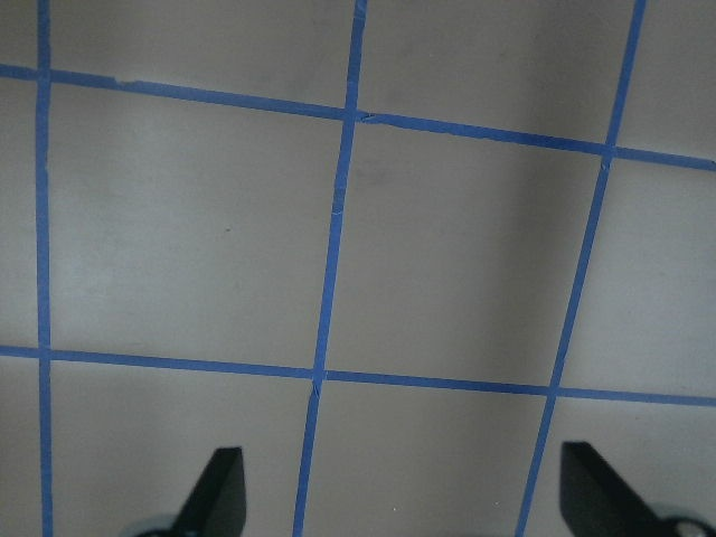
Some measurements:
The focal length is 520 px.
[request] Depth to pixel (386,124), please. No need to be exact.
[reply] 0.44 meters.
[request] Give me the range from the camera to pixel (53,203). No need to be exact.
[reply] 0.43 meters.
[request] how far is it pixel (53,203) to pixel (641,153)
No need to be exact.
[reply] 0.52 meters.
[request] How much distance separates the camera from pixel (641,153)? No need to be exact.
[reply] 0.47 meters.
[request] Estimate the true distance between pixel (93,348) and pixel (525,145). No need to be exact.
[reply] 0.43 meters.
